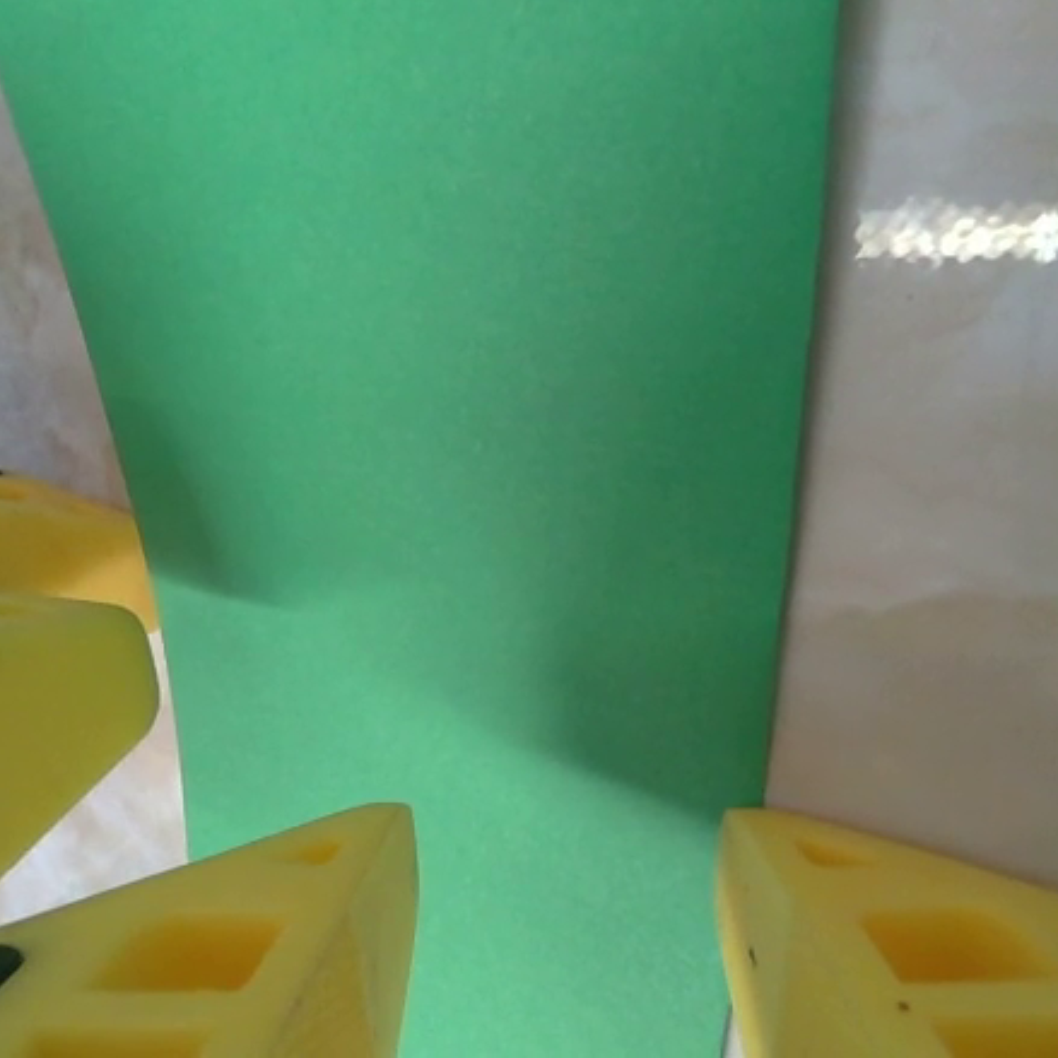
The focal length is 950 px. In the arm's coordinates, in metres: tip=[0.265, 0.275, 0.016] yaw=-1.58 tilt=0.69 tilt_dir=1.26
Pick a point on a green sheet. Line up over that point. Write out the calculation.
Green sheet: at (432, 196)
Going straight down, the gripper lands at: (614, 817)
Offset right in the picture ≈ -0.020 m
Offset up in the picture ≈ 0.062 m
Picture right, in the arm's axes = (cos(yaw), sin(yaw)) = (cos(-1.58), sin(-1.58)) = (-0.009, -1.000)
Picture up, in the arm's axes = (-sin(yaw), cos(yaw)) = (1.000, -0.009)
Move = offset right × picture right + offset up × picture up = -0.020 × (-0.009, -1.000) + 0.062 × (1.000, -0.009) = (0.062, 0.019) m
Goal = tip + move = (0.265, 0.275) + (0.062, 0.019) = (0.327, 0.294) m
Length of the move = √(0.062² + 0.019²) = 0.065 m
Lined up already (within 0.02 m)? 0.065 ≥ 0.02, so no
